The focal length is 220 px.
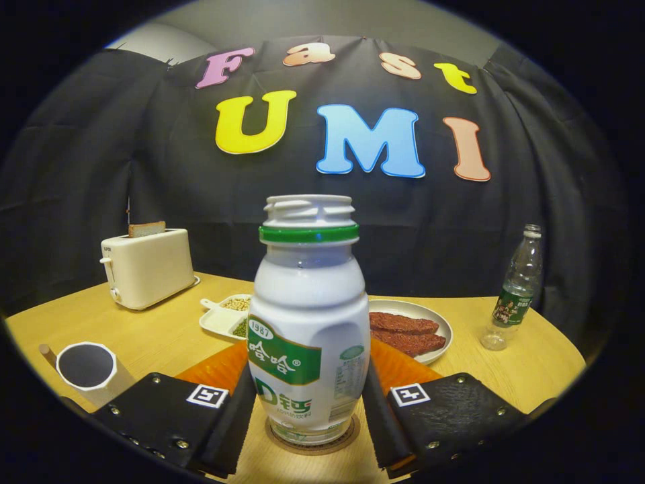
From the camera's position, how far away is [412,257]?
0.68 metres

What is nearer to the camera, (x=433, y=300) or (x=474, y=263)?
(x=433, y=300)

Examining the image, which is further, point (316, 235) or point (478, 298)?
point (478, 298)

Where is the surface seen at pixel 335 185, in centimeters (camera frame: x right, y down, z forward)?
(4.3, -21.1, 69.1)

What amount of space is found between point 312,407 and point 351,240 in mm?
95

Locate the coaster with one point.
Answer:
(313, 445)

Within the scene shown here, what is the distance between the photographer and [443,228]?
649 millimetres

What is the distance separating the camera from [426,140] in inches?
24.46

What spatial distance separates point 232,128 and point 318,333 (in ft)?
3.07

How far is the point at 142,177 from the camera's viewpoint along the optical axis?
0.84 metres

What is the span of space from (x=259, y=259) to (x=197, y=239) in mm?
299

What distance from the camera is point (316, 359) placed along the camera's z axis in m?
0.07

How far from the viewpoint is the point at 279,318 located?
76mm

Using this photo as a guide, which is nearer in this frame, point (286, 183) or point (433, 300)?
point (433, 300)

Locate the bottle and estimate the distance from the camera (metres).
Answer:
(308, 323), 0.074 metres

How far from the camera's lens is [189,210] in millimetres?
797

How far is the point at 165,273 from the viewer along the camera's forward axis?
41.5 centimetres

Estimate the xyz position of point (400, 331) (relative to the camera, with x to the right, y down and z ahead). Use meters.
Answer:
(0.128, 0.162, 0.312)

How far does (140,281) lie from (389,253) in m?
0.69

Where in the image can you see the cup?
(86, 368)
